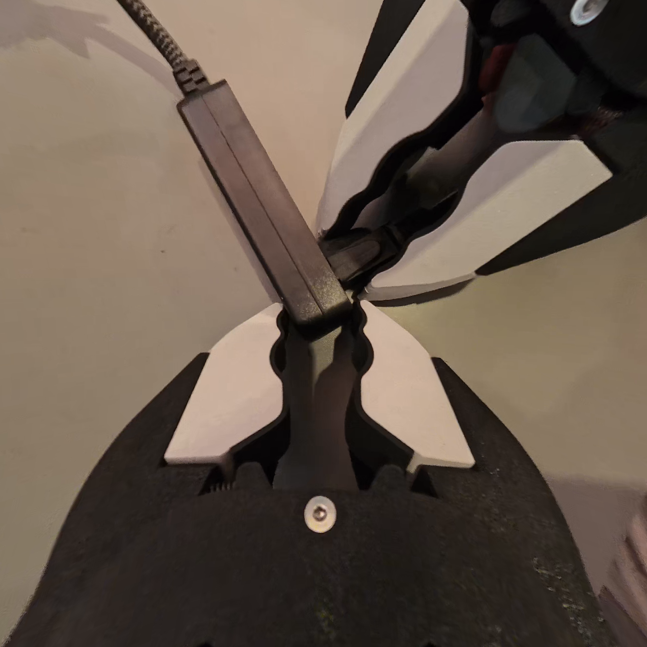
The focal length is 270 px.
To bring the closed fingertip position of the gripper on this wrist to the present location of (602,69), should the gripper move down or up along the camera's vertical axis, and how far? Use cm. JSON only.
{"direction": "up", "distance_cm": 5.1}

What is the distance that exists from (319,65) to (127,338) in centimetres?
18.3

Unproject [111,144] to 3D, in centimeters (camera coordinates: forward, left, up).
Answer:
(15.1, 11.8, 10.0)

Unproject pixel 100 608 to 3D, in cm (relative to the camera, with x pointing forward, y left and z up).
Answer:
(3.9, 3.2, -4.1)

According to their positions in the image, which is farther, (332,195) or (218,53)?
(218,53)

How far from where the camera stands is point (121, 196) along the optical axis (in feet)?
0.491

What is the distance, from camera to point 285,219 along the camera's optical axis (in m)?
0.111

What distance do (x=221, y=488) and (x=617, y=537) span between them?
0.676 ft

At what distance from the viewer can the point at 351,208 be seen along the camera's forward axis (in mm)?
117

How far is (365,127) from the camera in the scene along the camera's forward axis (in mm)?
98

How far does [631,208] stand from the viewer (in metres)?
0.072

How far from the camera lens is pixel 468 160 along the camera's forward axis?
0.147 meters

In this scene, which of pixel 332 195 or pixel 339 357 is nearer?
pixel 332 195

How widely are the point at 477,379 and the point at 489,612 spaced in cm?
12.1

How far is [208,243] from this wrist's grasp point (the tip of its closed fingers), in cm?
7.2

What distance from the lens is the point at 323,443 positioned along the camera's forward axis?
14.5 cm

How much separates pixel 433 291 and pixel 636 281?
0.107m

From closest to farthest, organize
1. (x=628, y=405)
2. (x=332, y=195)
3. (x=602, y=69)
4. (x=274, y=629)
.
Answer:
1. (x=274, y=629)
2. (x=602, y=69)
3. (x=332, y=195)
4. (x=628, y=405)

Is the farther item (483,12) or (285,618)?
(483,12)

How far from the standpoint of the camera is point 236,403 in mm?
75

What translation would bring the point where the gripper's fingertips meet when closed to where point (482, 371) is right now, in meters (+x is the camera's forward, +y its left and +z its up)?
(0.001, -0.086, -0.034)

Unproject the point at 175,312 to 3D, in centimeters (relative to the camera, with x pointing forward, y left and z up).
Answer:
(14.8, 8.1, 0.6)

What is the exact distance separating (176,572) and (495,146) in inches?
4.90

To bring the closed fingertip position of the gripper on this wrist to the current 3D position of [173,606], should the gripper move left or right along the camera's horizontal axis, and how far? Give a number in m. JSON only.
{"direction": "left", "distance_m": 0.021}

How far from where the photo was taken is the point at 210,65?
15.1 cm

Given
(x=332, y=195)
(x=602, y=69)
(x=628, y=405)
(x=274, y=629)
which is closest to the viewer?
(x=274, y=629)

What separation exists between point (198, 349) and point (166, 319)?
0.93 inches
